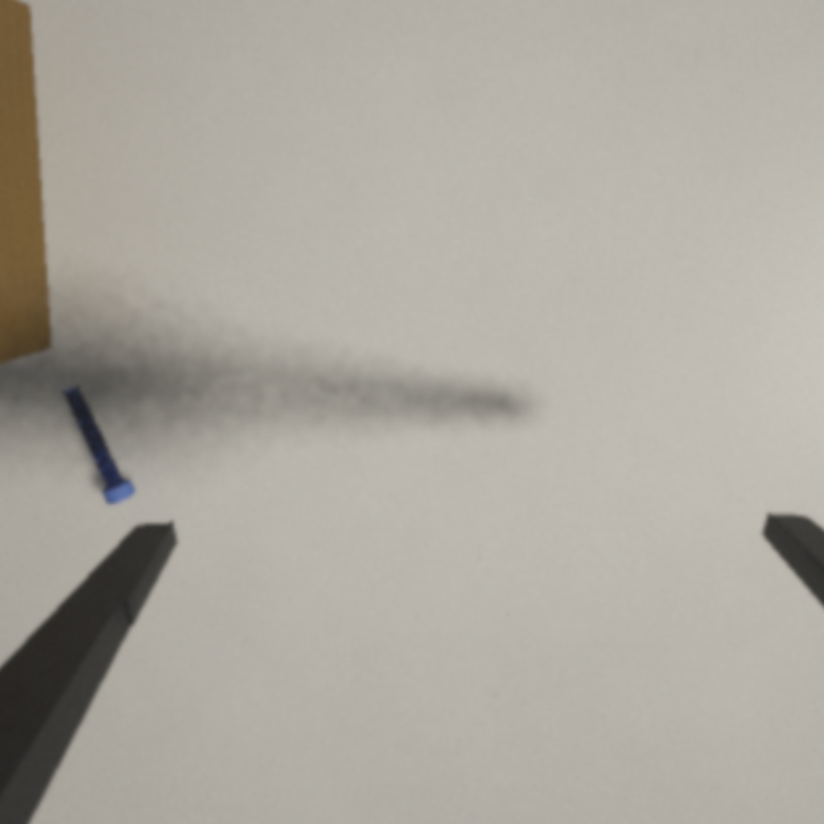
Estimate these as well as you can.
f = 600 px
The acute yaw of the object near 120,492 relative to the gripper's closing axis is 73°.
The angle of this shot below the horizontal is 71°.
